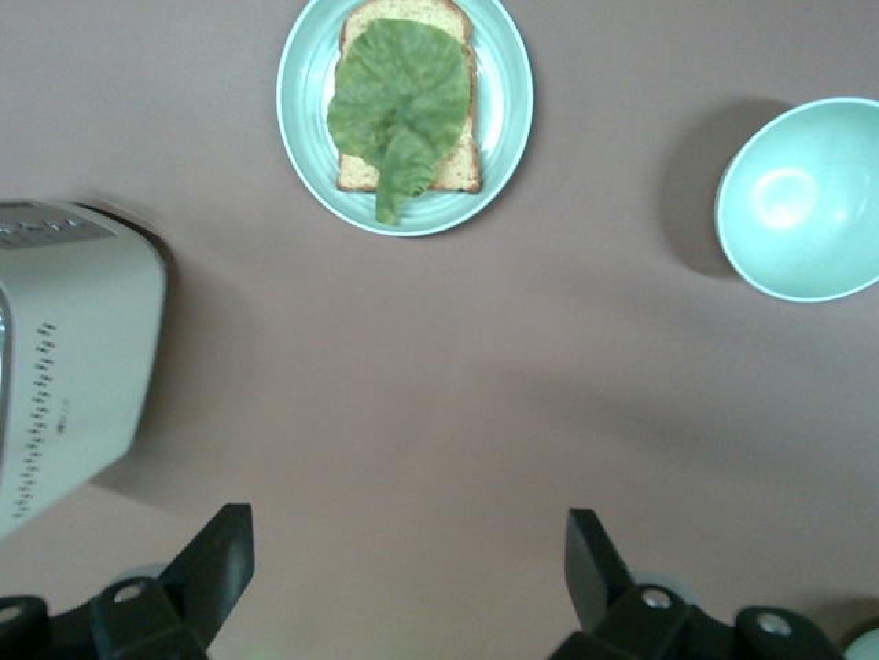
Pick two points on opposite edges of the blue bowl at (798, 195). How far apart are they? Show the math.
Actual span ≈ 13.1 cm
Edges: (797, 107), (797, 300)
Span in pixels = 300 − 107 = 193 px
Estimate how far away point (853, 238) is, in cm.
39.0
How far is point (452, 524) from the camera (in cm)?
52.8
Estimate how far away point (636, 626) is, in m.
0.096
